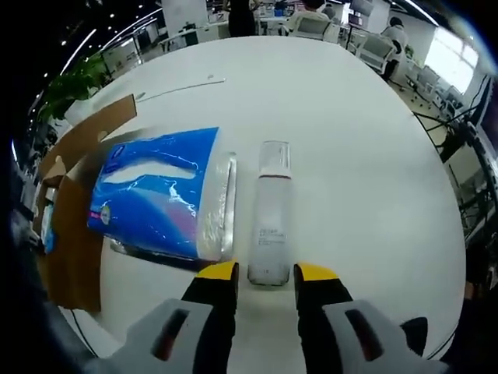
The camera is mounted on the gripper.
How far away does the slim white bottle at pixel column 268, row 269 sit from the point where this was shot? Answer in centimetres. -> The slim white bottle at pixel column 268, row 269 appears at a camera distance of 10.0 cm.
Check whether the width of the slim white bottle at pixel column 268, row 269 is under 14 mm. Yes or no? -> no
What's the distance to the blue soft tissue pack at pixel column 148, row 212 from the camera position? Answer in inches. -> The blue soft tissue pack at pixel column 148, row 212 has a depth from the camera of 3.3 in.
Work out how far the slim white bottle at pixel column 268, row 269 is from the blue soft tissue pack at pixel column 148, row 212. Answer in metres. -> Taking depth into account, the slim white bottle at pixel column 268, row 269 and the blue soft tissue pack at pixel column 148, row 212 are 0.086 m apart.
